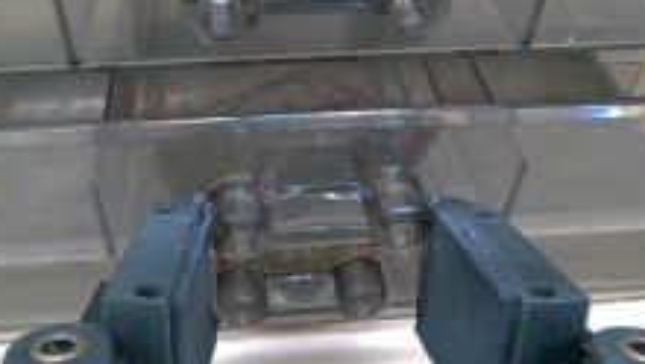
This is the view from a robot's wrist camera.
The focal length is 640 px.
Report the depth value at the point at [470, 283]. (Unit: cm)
8.6
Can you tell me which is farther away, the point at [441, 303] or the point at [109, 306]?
point at [441, 303]
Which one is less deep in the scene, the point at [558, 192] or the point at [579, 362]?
point at [579, 362]
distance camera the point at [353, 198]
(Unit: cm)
9.9
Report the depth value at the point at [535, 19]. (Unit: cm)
10.0
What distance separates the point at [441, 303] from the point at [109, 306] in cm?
4.9
